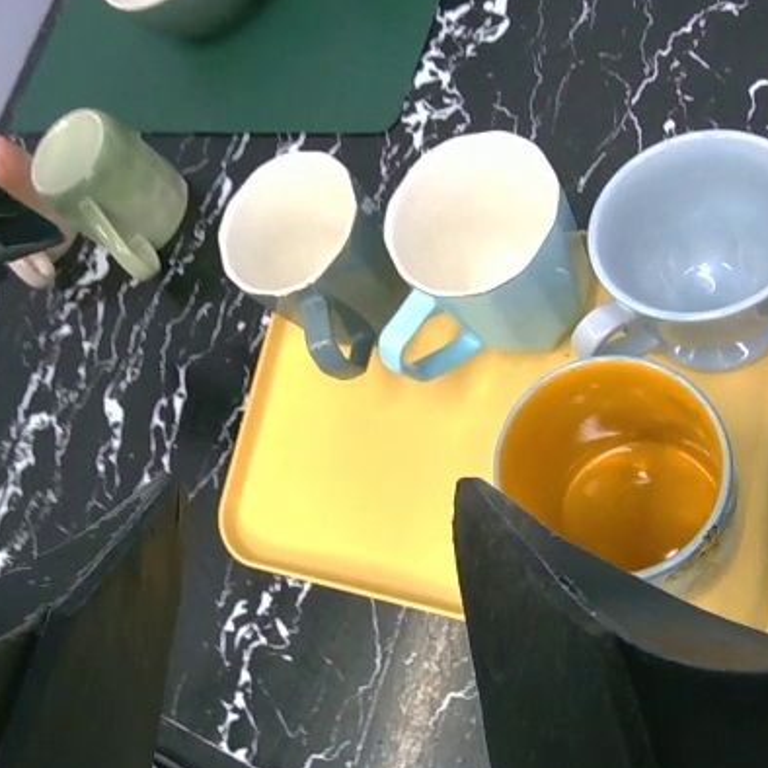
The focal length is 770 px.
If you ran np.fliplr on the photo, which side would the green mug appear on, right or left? right
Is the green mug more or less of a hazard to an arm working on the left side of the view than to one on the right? more
